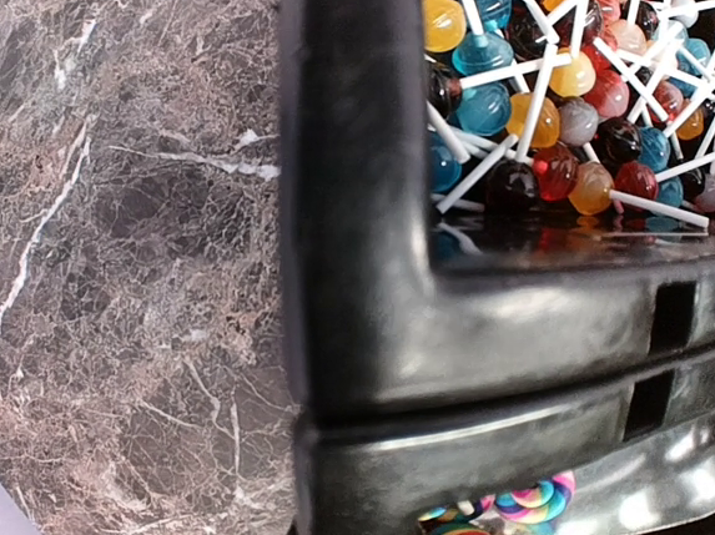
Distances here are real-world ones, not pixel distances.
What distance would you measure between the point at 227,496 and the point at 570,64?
10.40 inches

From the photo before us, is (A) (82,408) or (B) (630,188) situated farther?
(A) (82,408)

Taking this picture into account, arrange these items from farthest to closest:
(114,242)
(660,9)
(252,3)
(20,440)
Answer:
1. (20,440)
2. (114,242)
3. (252,3)
4. (660,9)

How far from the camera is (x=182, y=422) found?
0.212 meters

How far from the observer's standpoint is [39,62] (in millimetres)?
185

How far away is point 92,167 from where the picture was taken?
0.632 ft

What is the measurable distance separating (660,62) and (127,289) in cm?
25.6

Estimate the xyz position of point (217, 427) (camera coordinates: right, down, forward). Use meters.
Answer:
(-0.074, 0.086, 0.210)

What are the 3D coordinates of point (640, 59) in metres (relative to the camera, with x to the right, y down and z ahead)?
(0.095, -0.069, 0.110)

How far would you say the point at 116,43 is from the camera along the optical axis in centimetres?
18.1

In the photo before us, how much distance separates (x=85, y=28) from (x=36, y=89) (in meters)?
0.048

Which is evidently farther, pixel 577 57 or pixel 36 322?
pixel 36 322

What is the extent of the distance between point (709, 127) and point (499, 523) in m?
0.155

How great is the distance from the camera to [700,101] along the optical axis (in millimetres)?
112

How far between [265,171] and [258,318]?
69 mm

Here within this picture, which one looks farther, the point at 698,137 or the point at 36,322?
the point at 36,322

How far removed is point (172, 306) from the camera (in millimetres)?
201

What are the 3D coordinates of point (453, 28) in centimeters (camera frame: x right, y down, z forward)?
(2.7, -6.7, 10.6)

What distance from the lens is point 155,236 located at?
0.642ft

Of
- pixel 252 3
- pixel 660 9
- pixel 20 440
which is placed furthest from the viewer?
pixel 20 440

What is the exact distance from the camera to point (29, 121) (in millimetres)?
191

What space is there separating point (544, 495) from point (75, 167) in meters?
0.255

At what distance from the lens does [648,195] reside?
111 millimetres
